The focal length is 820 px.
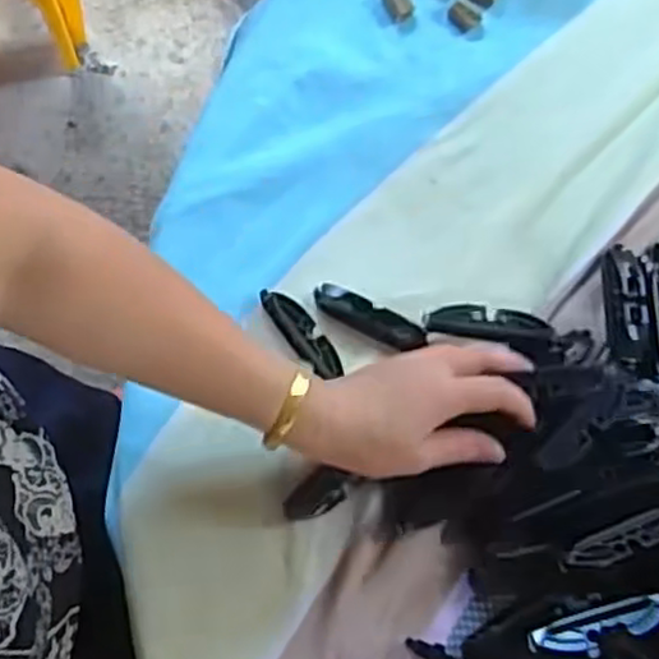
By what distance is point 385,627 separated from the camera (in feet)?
1.73

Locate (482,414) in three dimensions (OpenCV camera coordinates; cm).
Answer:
(8.4, 4.7, 50.9)

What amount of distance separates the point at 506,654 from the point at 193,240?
31.9cm

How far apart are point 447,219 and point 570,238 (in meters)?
0.08

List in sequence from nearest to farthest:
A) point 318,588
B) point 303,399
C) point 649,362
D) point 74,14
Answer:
point 303,399
point 318,588
point 649,362
point 74,14

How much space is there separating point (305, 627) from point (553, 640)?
0.450 ft

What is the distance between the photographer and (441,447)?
0.51 meters

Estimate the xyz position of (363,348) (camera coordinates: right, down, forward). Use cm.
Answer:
(1.9, 1.1, 55.6)

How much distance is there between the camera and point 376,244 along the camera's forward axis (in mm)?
583

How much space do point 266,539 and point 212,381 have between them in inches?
5.50

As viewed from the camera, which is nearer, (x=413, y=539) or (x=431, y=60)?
(x=413, y=539)

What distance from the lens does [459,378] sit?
19.96 inches

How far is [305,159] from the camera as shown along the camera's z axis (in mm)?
583

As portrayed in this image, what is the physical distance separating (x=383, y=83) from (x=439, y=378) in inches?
9.16

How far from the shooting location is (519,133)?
617 mm

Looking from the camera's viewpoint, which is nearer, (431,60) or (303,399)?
(303,399)

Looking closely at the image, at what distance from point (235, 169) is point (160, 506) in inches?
9.24

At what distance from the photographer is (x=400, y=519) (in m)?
0.54

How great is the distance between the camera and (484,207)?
0.60 m

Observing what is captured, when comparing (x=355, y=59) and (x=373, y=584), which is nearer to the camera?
(x=373, y=584)

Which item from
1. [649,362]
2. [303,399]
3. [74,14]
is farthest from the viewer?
[74,14]

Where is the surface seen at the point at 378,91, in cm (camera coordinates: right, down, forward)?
(3.4, -17.5, 60.4)

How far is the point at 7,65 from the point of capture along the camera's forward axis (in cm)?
144.4
